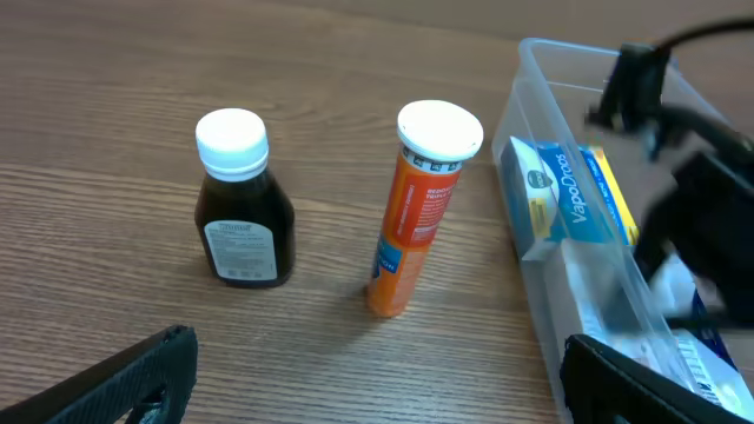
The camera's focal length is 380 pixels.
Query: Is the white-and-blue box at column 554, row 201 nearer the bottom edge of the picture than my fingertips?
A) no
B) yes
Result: A) no
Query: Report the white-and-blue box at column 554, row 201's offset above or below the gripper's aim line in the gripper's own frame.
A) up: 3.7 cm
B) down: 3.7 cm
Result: B) down: 3.7 cm
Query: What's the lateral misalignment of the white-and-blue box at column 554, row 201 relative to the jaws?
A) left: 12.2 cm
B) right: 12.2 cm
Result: B) right: 12.2 cm
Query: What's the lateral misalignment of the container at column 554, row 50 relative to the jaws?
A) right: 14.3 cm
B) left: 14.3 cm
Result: A) right: 14.3 cm
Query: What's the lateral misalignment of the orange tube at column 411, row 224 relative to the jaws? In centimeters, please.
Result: right: 1.6 cm
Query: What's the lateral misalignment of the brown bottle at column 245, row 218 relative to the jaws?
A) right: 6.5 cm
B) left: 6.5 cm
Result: B) left: 6.5 cm
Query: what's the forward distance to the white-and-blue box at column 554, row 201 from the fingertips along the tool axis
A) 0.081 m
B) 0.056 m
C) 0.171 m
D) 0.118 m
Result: C) 0.171 m
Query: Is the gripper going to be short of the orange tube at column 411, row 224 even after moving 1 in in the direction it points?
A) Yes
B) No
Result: A) Yes
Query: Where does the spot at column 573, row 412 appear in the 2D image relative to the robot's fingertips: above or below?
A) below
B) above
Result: A) below
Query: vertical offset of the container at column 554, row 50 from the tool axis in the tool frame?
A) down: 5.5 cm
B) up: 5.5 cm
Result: B) up: 5.5 cm
